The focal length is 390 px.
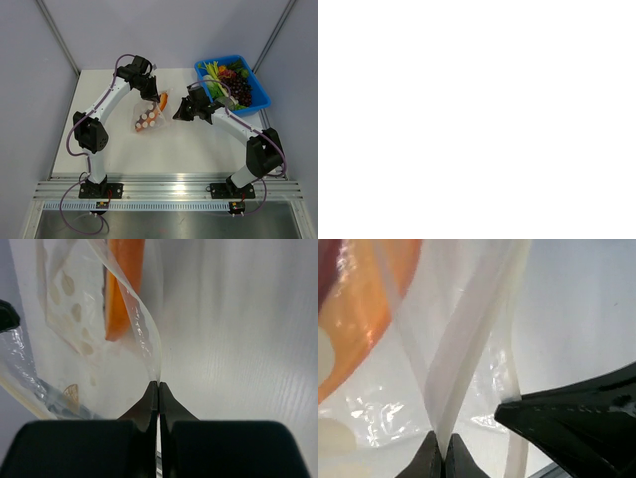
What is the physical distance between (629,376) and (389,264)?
0.617 ft

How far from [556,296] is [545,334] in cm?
4.1

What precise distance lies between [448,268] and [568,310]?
0.161 metres

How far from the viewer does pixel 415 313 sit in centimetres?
32.7

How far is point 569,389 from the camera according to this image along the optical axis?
0.774 feet

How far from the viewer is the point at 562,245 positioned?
1.311 feet

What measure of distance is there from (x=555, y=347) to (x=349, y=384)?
0.772ft

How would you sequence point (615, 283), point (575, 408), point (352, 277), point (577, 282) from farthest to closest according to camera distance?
point (615, 283) → point (577, 282) → point (352, 277) → point (575, 408)

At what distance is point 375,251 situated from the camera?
0.949 ft

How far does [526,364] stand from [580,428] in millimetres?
206

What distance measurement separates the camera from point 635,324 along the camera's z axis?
513mm

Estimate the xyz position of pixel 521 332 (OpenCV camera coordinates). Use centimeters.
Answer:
(4.5, -2.6, 40.7)

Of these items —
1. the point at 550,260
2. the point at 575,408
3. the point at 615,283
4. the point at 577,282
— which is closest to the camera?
the point at 575,408

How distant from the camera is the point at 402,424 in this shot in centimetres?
35.2

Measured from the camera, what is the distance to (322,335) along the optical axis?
0.911ft

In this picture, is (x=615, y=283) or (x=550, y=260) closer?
(x=550, y=260)

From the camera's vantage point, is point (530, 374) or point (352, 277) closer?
point (352, 277)

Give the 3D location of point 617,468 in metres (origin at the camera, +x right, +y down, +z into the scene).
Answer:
(0.080, 0.063, 0.221)

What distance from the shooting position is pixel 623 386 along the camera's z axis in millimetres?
219

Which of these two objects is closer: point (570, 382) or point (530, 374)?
point (530, 374)

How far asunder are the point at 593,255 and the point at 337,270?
10.73 inches

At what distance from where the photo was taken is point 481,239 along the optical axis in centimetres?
34.3

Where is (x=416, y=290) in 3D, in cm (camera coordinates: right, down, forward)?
(-5.0, -5.5, 32.1)
